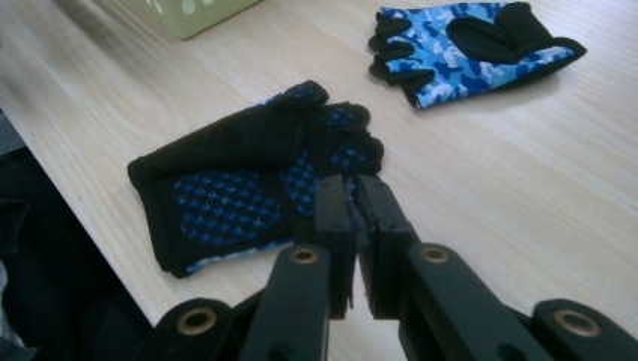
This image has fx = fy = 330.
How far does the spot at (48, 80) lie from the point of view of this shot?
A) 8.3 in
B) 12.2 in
A)
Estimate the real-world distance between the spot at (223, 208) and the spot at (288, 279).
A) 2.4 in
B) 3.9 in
B)
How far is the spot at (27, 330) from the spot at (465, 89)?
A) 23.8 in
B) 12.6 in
B)
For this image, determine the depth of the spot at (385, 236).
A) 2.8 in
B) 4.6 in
A)
